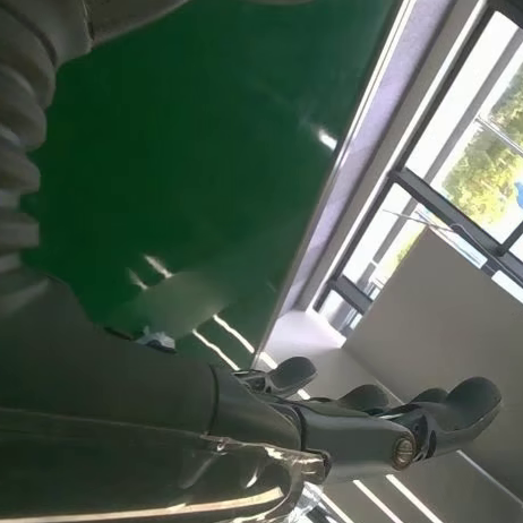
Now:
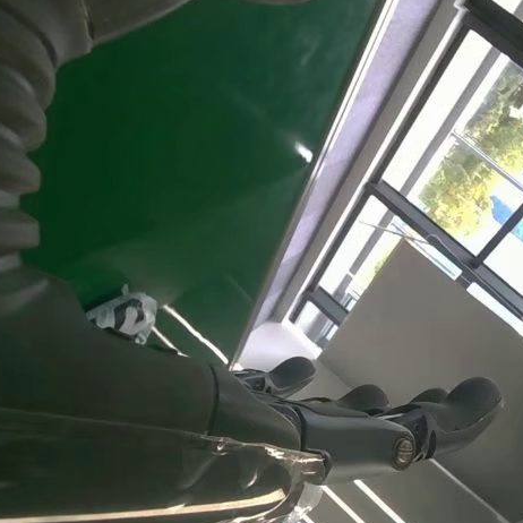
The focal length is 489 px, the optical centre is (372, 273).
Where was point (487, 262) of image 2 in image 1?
[513, 250]
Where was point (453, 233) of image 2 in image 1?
[478, 221]
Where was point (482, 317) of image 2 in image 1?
[507, 307]
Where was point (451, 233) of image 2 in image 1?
[475, 221]
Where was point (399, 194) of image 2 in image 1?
[422, 181]
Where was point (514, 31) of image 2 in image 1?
out of view
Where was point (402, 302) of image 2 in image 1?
[426, 291]
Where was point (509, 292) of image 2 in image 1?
out of view
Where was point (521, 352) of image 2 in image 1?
out of view
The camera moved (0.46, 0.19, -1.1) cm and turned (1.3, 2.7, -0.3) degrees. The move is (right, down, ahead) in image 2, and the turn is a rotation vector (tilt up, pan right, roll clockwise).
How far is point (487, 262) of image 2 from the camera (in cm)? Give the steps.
Same point in image 1: (513, 250)
Lens distortion: small
With the camera's turn undone = (513, 250) rotated by (-1.3, -2.7, 0.3) degrees = (488, 262)
Shift in x = 488 − 487 = 1 px, too small to triangulate
Depth by eye ≈ 310.3 cm
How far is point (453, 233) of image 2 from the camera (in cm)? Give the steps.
Same point in image 1: (478, 221)
Lens distortion: small
With the camera's turn undone = (478, 221) rotated by (-1.3, -2.7, 0.3) degrees = (454, 233)
Shift in x = 454 − 453 = 1 px, too small to triangulate
Depth by eye ≈ 316.6 cm
